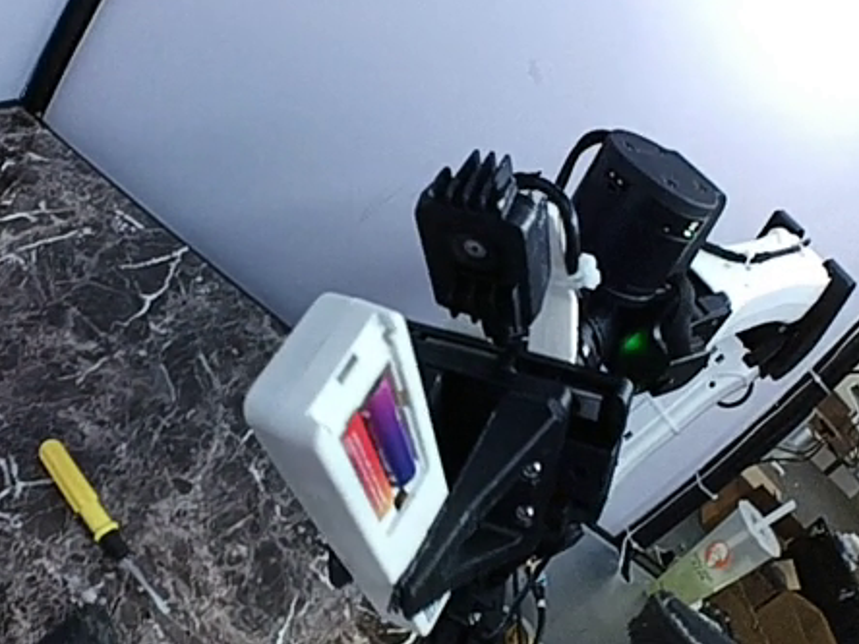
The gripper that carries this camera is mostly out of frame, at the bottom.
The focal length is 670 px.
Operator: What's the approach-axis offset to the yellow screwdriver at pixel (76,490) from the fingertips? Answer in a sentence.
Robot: In the pointing direction, the distance still to close between the jaws and the yellow screwdriver at pixel (76,490) is 258 millimeters.
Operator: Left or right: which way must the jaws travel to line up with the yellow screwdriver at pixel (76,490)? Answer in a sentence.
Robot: To reach the yellow screwdriver at pixel (76,490), the hand has to go left.
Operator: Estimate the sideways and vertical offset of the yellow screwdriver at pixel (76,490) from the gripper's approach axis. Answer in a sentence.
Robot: The sideways and vertical offset from the gripper's axis to the yellow screwdriver at pixel (76,490) is 200 millimeters to the left and 205 millimeters down.
